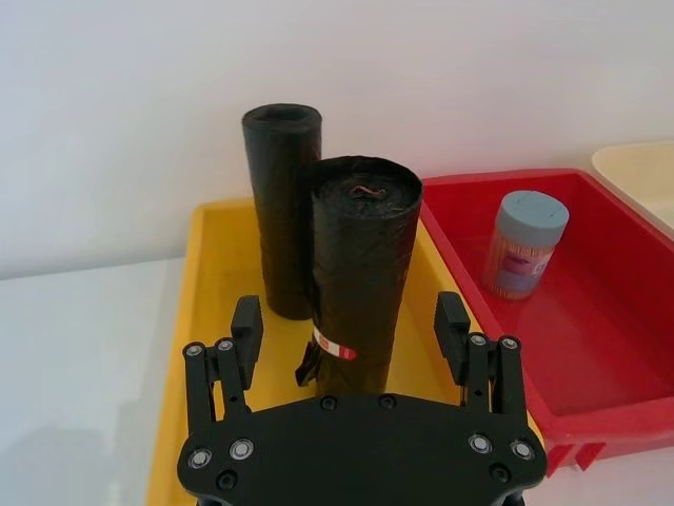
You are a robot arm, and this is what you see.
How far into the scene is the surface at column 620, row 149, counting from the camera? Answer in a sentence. Relative to the camera, the surface at column 620, row 149 sits at a depth of 42.4 centimetres.
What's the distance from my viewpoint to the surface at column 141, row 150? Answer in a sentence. The estimated depth of the surface at column 141, row 150 from the camera is 36.0 centimetres.
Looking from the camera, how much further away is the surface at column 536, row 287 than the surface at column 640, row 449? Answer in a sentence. Along the optical axis, the surface at column 536, row 287 is offset behind the surface at column 640, row 449 by 11.4 centimetres.
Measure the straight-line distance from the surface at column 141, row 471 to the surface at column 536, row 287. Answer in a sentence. Measured point to point, the surface at column 141, row 471 and the surface at column 536, row 287 are 35.2 centimetres apart.
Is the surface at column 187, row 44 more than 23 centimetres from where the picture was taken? Yes
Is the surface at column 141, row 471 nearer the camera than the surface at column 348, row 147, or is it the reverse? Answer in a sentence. For the surface at column 141, row 471 versus the surface at column 348, row 147, closer to the camera is the surface at column 141, row 471.
